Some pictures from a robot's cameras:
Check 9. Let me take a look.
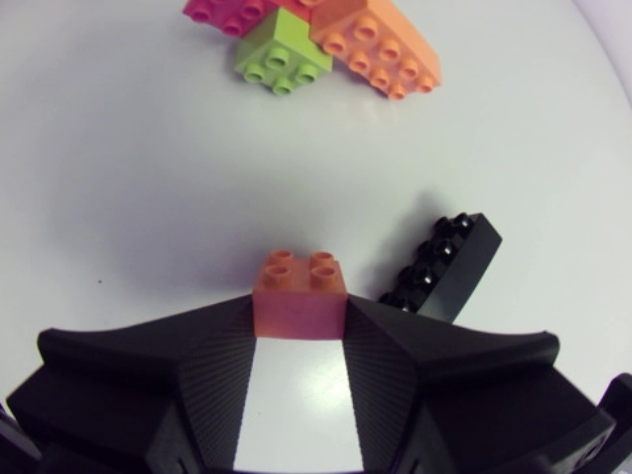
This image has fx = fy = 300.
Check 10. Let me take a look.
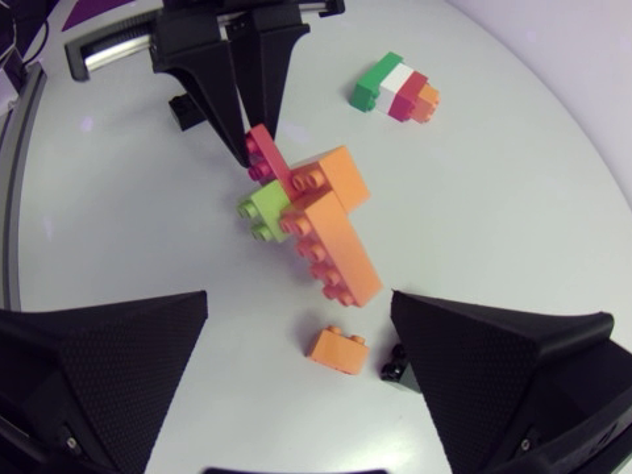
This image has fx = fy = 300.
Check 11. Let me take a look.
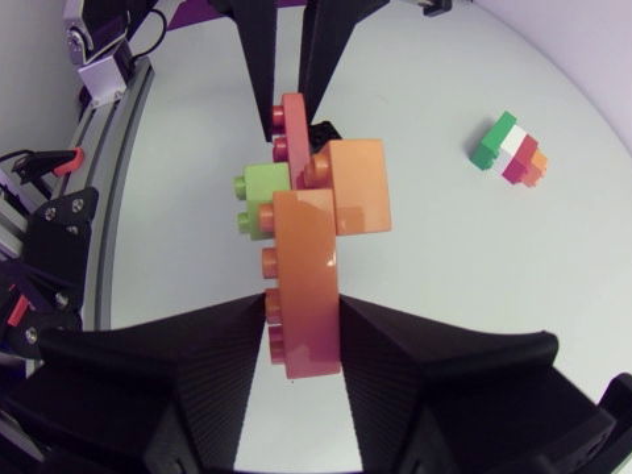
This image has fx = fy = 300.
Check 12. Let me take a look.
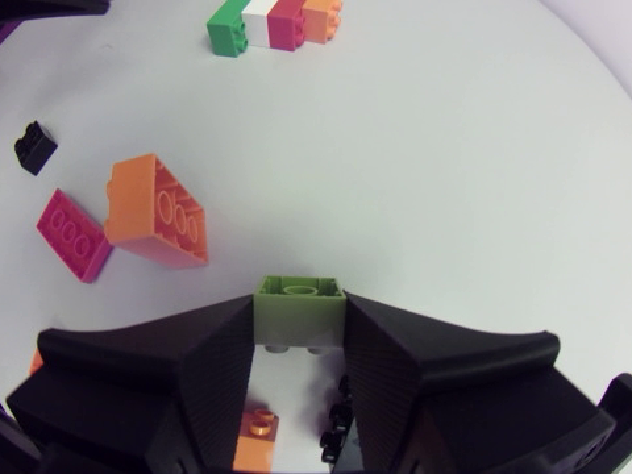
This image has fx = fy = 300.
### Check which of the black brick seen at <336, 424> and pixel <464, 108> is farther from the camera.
That would be pixel <464, 108>.

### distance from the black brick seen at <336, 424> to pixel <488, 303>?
106 millimeters or so.

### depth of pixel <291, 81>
177 millimeters from the camera.

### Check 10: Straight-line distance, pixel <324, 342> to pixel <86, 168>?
About 267 millimeters, straight-line.

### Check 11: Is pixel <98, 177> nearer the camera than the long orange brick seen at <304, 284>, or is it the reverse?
The long orange brick seen at <304, 284>, by the look of it.

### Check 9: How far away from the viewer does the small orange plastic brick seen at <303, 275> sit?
I'd say 113 millimeters.

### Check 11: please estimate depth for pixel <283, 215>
Its depth is about 98 millimeters.

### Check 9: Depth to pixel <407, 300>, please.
Approximately 122 millimeters.

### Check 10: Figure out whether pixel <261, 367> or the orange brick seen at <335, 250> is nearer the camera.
The orange brick seen at <335, 250> sits closer.

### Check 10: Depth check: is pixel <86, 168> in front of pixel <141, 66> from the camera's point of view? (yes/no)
Yes.

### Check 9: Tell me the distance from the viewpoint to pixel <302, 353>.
That's 134 millimeters.

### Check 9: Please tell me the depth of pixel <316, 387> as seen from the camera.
Pixel <316, 387> sits about 134 millimeters away.

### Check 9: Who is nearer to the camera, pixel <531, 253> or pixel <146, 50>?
Going with pixel <146, 50>.

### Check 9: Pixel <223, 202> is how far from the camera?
Around 129 millimeters.

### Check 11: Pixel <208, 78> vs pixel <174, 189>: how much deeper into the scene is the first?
Roughly 93 millimeters.

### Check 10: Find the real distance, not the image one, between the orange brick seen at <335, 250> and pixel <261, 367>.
Roughly 101 millimeters.

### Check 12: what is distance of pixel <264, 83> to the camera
Depth: 176 millimeters.

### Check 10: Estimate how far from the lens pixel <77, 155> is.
I'd estimate 229 millimeters.

